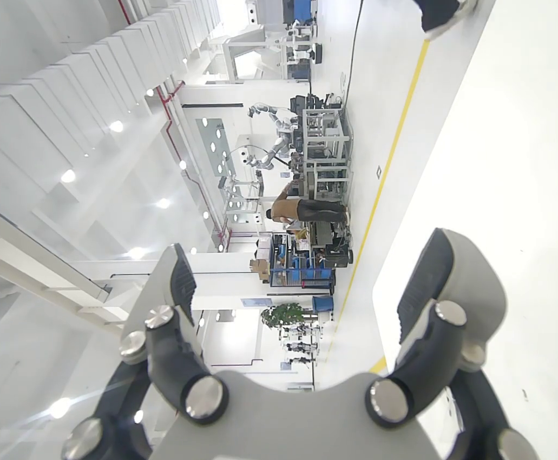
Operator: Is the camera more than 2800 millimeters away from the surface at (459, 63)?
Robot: no
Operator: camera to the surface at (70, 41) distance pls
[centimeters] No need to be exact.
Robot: 381 centimeters
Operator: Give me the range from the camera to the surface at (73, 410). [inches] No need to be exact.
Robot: 181 inches
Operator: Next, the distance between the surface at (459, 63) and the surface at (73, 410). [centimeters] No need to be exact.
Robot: 703 centimeters
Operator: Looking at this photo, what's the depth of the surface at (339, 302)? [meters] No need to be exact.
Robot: 5.10 meters
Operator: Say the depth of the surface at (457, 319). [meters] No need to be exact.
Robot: 0.07 meters
